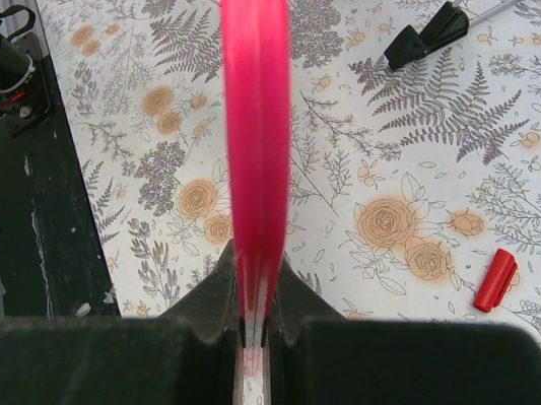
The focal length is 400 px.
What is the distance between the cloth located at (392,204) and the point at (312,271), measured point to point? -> 8.1 centimeters
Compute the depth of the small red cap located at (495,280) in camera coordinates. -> 26.0 centimeters
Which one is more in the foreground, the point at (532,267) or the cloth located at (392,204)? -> the point at (532,267)
